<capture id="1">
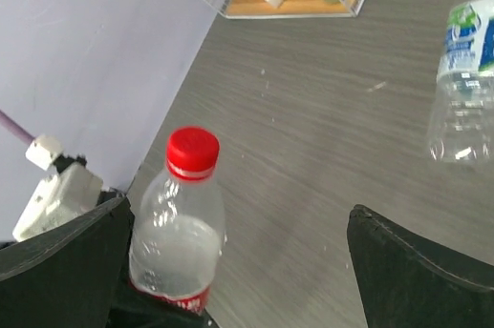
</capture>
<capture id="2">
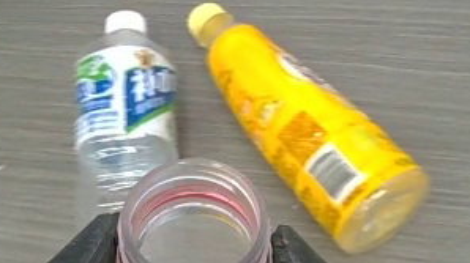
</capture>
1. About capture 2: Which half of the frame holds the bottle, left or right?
right
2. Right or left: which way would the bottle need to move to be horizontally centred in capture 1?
left
